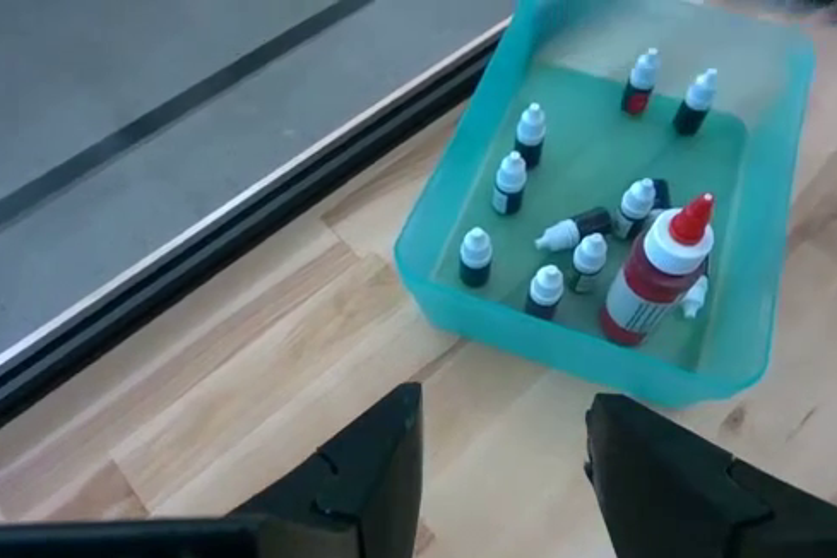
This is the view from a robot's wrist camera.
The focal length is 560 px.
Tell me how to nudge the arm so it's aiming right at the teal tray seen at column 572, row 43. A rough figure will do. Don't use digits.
Right by seventy-one millimetres / up by one hundred four millimetres
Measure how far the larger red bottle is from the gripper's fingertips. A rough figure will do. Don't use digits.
One hundred seventy-three millimetres
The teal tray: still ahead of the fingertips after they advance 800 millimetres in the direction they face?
No
